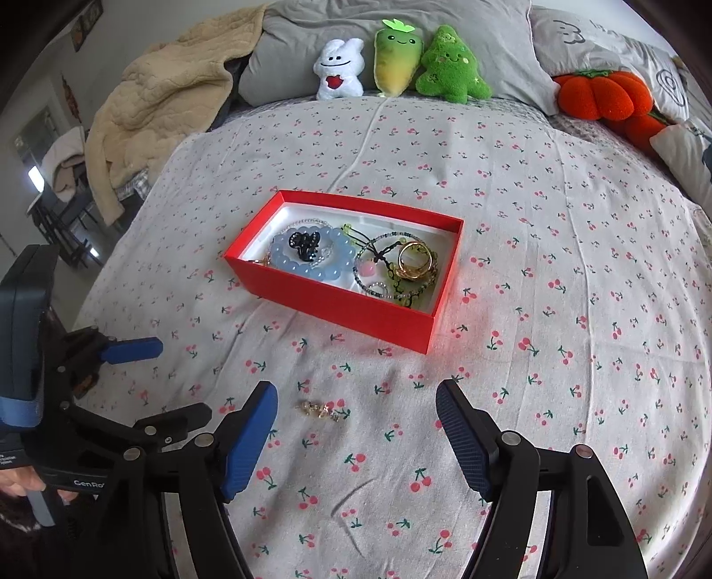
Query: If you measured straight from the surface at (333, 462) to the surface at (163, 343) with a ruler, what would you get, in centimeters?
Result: 21.5 cm
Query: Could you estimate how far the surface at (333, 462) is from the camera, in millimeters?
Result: 162 mm
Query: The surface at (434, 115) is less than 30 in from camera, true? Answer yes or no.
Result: Yes
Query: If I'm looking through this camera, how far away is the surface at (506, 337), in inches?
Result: 7.5 in
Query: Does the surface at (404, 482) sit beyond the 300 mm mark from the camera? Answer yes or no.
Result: No
